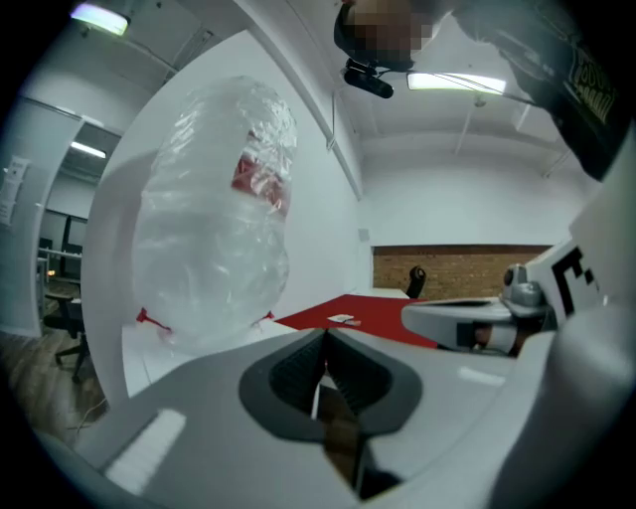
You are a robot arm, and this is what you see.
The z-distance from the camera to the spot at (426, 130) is 151 centimeters.
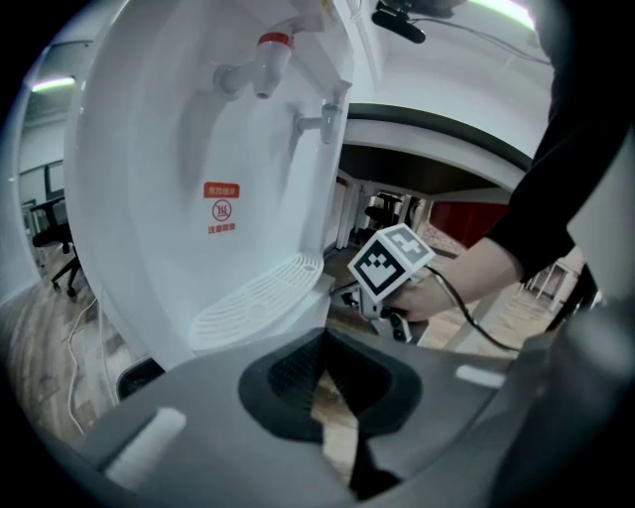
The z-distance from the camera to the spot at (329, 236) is 124 centimeters.
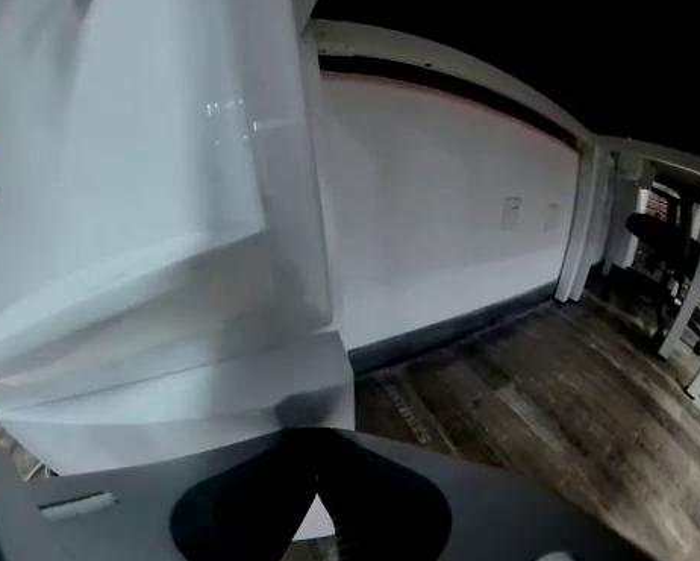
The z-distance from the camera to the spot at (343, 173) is 38 centimeters.
